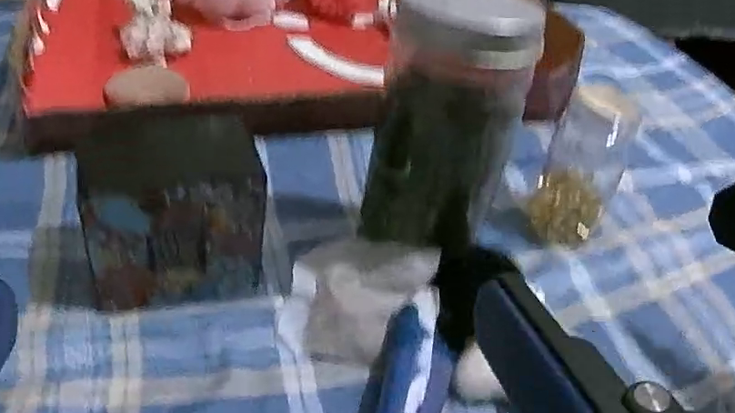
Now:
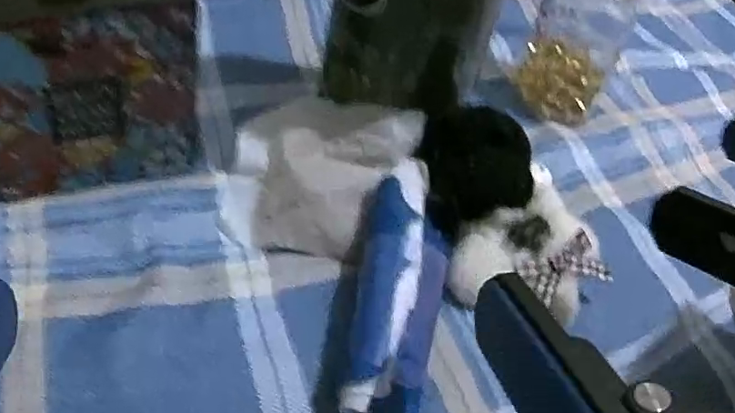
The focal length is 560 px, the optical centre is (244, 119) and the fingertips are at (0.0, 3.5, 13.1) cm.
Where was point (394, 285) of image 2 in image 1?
[409, 386]
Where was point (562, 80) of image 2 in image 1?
[566, 208]
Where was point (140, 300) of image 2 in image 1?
[215, 393]
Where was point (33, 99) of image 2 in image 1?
[137, 241]
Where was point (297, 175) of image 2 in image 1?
[338, 300]
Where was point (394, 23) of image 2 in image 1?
[417, 181]
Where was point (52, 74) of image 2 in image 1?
[154, 224]
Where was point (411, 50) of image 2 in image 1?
[432, 198]
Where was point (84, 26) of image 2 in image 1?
[181, 193]
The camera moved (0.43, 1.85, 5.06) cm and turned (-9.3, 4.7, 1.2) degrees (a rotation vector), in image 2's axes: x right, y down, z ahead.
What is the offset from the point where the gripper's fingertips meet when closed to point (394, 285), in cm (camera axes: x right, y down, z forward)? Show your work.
In image 1: (409, 386)
Lens distortion: too large to triangulate
Depth ≈ 13.8 cm
Right of the camera ≈ 3.9 cm
Down from the camera ≈ 4.3 cm
Offset = (right, down, depth) − fingertips = (3.9, 4.3, 13.8) − (0.0, 3.5, 13.1) = (3.9, 0.8, 0.7) cm
If I closed now, would that point be between the fingertips? maybe
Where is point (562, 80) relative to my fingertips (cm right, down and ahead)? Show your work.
In image 1: (566, 208)
Lens distortion: too large to triangulate
Depth ≈ 21.4 cm
Right of the camera ≈ 13.8 cm
Down from the camera ≈ -1.7 cm
Offset = (right, down, depth) − fingertips = (13.8, -1.7, 21.4) − (0.0, 3.5, 13.1) = (13.8, -5.2, 8.3) cm
If I closed now, would that point be between the fingertips? no
